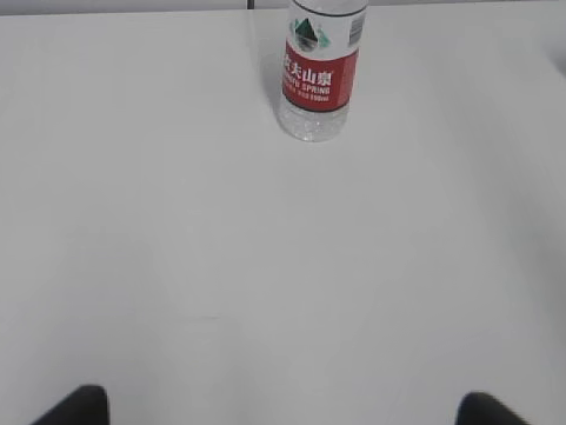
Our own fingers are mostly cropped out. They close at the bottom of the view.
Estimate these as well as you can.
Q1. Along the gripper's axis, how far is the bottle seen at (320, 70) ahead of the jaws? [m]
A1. 0.388

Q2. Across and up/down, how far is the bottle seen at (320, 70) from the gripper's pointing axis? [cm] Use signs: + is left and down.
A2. [-3.0, -5.0]

